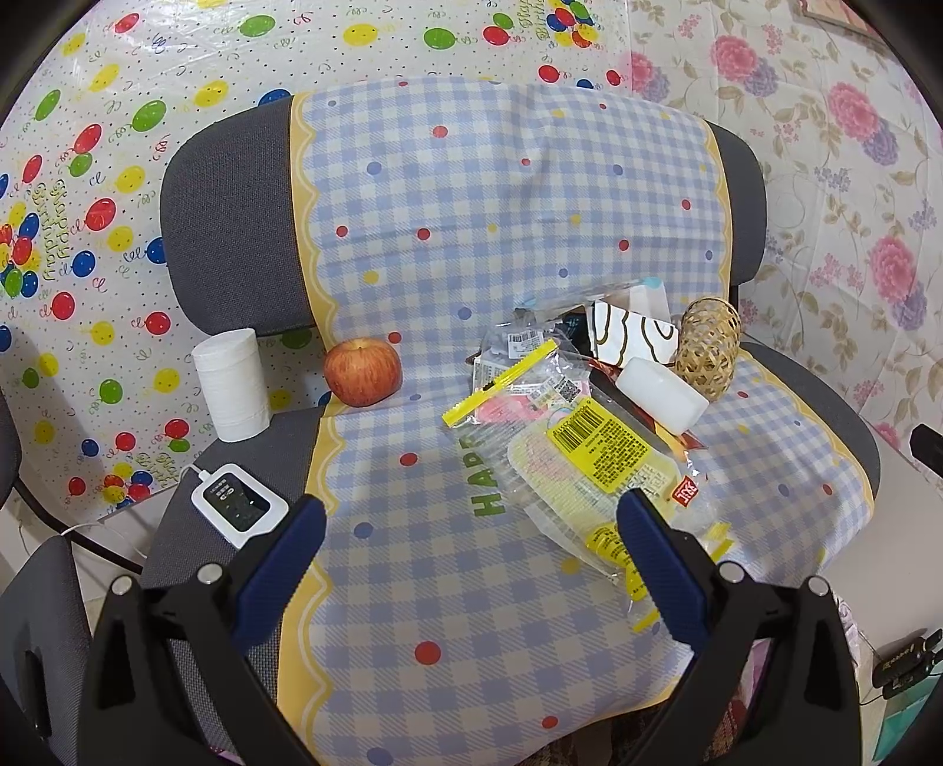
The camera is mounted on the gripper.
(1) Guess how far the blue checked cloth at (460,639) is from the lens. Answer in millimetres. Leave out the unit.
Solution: 181
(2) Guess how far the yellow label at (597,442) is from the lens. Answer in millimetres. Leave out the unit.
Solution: 251
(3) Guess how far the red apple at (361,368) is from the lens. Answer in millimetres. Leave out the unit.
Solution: 348
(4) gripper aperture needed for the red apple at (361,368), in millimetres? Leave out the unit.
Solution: 77
